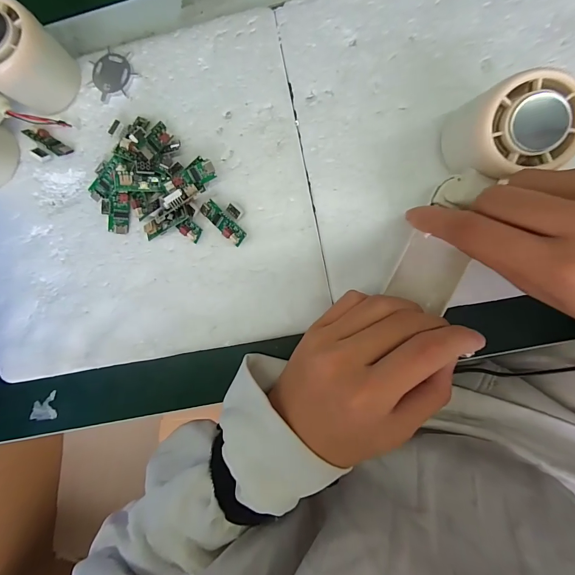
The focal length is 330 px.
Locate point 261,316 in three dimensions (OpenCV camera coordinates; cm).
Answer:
(-2.1, 2.0, 25.1)

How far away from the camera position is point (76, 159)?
24.7 cm

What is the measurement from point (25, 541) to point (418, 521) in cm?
109.0

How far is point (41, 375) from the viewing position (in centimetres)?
25.9

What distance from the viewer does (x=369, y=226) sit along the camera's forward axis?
0.245 metres

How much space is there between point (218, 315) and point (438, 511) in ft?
0.697

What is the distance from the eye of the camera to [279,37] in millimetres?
241

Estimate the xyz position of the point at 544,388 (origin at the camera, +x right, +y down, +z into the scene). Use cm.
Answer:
(25.3, 9.7, 36.1)

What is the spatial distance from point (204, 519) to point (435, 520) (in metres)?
0.163

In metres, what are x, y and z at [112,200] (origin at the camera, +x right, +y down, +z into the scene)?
(-0.133, -0.067, 0.238)

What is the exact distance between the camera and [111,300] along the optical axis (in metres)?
0.250

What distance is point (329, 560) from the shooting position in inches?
8.36

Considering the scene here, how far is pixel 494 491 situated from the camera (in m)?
0.261

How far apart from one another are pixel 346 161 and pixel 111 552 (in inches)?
13.87

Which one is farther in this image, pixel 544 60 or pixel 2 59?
pixel 544 60

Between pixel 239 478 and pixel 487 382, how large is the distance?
273 mm

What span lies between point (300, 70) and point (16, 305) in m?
0.290

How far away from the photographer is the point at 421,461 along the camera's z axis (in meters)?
0.297

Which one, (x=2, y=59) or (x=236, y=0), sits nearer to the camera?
(x=2, y=59)

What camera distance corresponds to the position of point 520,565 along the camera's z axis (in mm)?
225
